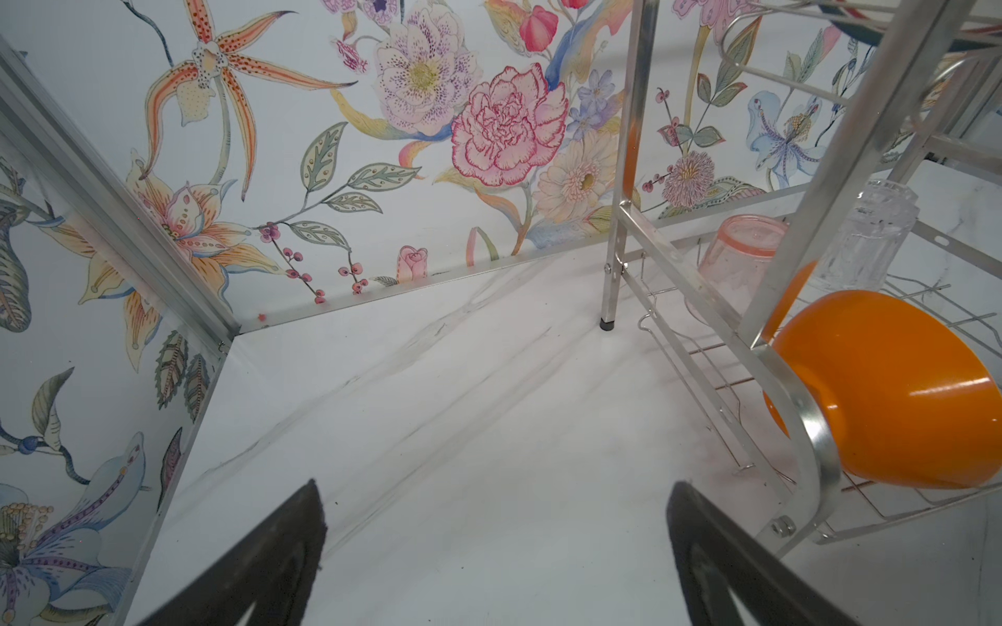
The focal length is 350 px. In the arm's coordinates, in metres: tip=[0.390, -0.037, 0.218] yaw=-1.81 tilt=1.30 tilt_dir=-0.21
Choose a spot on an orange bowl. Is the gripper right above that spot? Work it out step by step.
Orange bowl: at (906, 394)
Going straight down, the gripper lands: below the image
Error right in the image ≈ 0.211 m
Error up in the image ≈ 0.070 m
Image right, in the arm's axes = (cos(yaw), sin(yaw)) = (cos(-1.81), sin(-1.81)) = (-0.237, -0.972)
Image up, in the arm's axes = (-sin(yaw), cos(yaw)) = (0.972, -0.237)
Move = error right × image right + error up × image up = 0.211 × (-0.237, -0.972) + 0.070 × (0.972, -0.237) = (0.018, -0.222) m
Goal = tip + move = (0.390, -0.037) + (0.018, -0.222) = (0.408, -0.259) m
Length of the move = √(0.018² + (-0.222)²) = 0.223 m
Lined up (within 0.02 m)? 0.223 ≥ 0.02, so no
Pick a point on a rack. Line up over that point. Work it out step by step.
Rack: at (812, 488)
Going straight down, the gripper lands: below the image
Error right in the image ≈ 0.146 m
Error up in the image ≈ 0.034 m
Image right, in the arm's axes = (cos(yaw), sin(yaw)) = (cos(-1.81), sin(-1.81)) = (-0.237, -0.972)
Image up, in the arm's axes = (-sin(yaw), cos(yaw)) = (0.972, -0.237)
Move = error right × image right + error up × image up = 0.146 × (-0.237, -0.972) + 0.034 × (0.972, -0.237) = (-0.002, -0.150) m
Goal = tip + move = (0.390, -0.037) + (-0.002, -0.150) = (0.388, -0.187) m
Length of the move = √((-0.002)² + (-0.150)²) = 0.150 m
Lined up before the move (within 0.02 m)? 0.150 ≥ 0.02, so no
